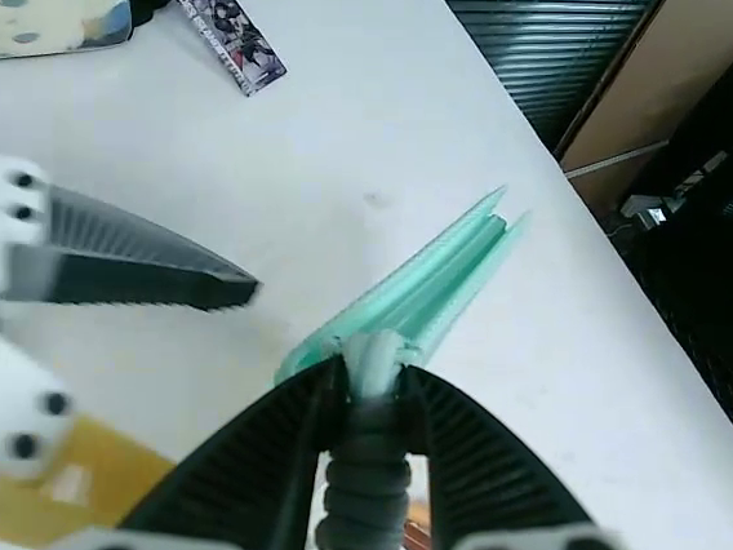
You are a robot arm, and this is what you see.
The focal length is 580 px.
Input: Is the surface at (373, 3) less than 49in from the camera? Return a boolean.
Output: True
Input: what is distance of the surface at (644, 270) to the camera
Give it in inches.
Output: 27.7in.
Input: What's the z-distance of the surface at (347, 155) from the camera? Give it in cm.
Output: 48.8cm.
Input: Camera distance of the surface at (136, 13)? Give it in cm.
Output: 46.4cm.
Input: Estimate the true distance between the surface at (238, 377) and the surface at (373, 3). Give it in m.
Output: 0.425m.
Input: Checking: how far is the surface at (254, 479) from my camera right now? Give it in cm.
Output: 9.5cm.
